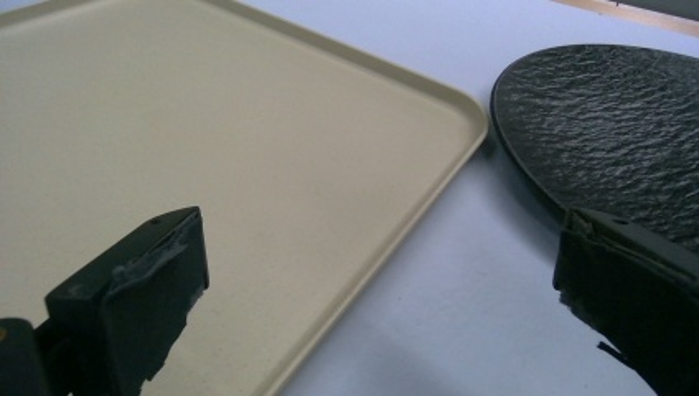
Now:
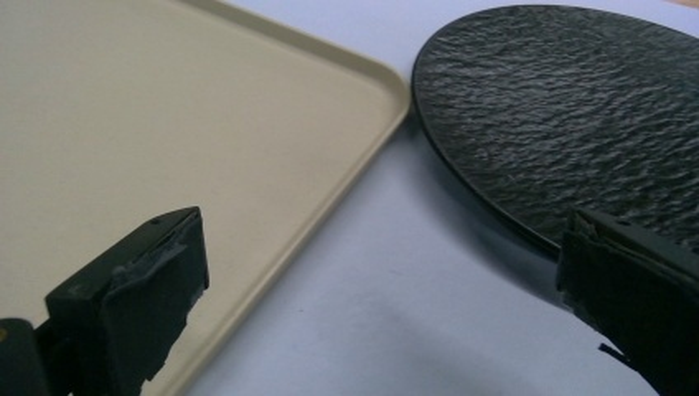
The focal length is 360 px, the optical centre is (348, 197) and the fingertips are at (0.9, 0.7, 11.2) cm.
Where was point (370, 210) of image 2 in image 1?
[455, 218]
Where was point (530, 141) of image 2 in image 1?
[600, 166]
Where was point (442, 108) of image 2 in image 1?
[518, 132]
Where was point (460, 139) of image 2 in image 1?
[538, 160]
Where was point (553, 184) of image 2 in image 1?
[626, 206]
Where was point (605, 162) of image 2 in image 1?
[676, 189]
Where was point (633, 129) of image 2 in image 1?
out of view
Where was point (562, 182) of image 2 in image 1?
[636, 204]
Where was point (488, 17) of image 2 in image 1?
[556, 54]
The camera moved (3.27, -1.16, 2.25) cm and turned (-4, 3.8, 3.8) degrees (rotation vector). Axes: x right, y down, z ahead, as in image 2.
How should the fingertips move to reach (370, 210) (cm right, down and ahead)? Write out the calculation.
Same point in image 1: (455, 218)
Lens distortion: small
With the camera's turn undone = (455, 218) rotated by (4, -3.8, -3.8) degrees = (430, 186)
Shift in x = 430 - 370 = 60 px
Pixels from centre = 430 - 348 = 82 px
Depth = (focal length × move right - pixels from centre × move ahead) / shift = (360 × 3.27 - 82 × 2.25) / 60 = (1177.2 - 184.5) / 60 = 992.7 / 60 = 16.5 cm
Right of the camera = (x - centre x) × depth / focal length = (370 - 348) × 16.5 / 360 = 1.0 cm
Down from the camera = (y - centre y) × depth / focal length = (210 - 197) × 16.5 / 360 = 0.6 cm
Offset = (right, down, depth) - fingertips = (1.0, 0.6, 16.5) - (0.9, 0.7, 11.2) = (0.1, -0.1, 5.3) cm
Between the fingers? no
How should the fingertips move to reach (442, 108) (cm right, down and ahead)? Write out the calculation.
Same point in image 1: (518, 132)
Lens distortion: small
With the camera's turn undone = (518, 132) rotated by (4, -3.8, -3.8) degrees = (487, 98)
Shift in x = 487 - 442 = 45 px
Pixels from centre = 487 - 348 = 139 px
Depth = (focal length × move right - pixels from centre × move ahead) / shift = (360 × 3.27 - 139 × 2.25) / 45 = (1177.2 - 312.75) / 45 = 864.45 / 45 = 19.2 cm
Right of the camera = (x - centre x) × depth / focal length = (442 - 348) × 19.2 / 360 = 5.0 cm
Down from the camera = (y - centre y) × depth / focal length = (108 - 197) × 19.2 / 360 = -4.7 cm
Offset = (right, down, depth) - fingertips = (5.0, -4.7, 19.2) - (0.9, 0.7, 11.2) = (4.1, -5.4, 8.0) cm
Between the fingers? no
